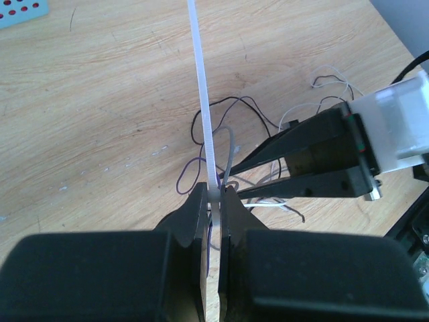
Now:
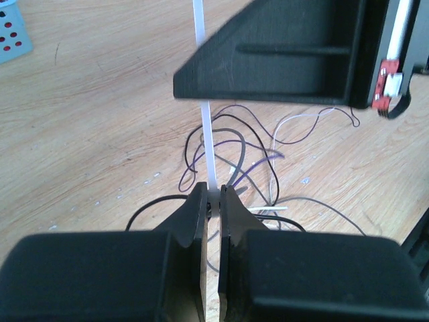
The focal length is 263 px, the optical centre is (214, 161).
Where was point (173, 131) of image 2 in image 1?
[182, 108]
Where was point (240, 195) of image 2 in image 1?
[242, 176]
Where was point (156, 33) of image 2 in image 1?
[171, 9]
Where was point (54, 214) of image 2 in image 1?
[65, 176]
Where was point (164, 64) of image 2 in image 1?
[178, 40]
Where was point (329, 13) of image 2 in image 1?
moved
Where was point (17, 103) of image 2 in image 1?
[32, 65]
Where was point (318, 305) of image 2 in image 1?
on the gripper
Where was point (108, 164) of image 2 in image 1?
[119, 133]
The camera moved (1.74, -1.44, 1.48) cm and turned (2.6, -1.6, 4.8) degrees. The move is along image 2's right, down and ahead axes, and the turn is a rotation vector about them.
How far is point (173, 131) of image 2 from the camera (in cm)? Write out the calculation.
Same point in image 1: (182, 108)
Lens distortion: small
With the camera's turn undone = (182, 108) rotated by (-2.6, 1.6, -4.8) degrees = (186, 123)
Disparity in x = 186 - 173 = 13 px
Pixels from centre = 186 - 214 = -28 px
Depth = (focal length × move right - pixels from centre × move ahead) / disparity = (263 × 1.74 - (-28) × 1.48) / 13 = (457.62 - (-41.44)) / 13 = 499.06 / 13 = 38.4 cm
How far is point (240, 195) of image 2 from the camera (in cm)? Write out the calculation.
Same point in image 1: (242, 176)
Lens distortion: small
With the camera's turn undone = (242, 176) rotated by (-2.6, 1.6, -4.8) degrees = (251, 185)
Disparity in x = 251 - 240 = 11 px
Pixels from centre = 251 - 214 = 37 px
Depth = (focal length × move right - pixels from centre × move ahead) / disparity = (263 × 1.74 - 37 × 1.48) / 11 = (457.62 - 54.76) / 11 = 402.86 / 11 = 36.6 cm
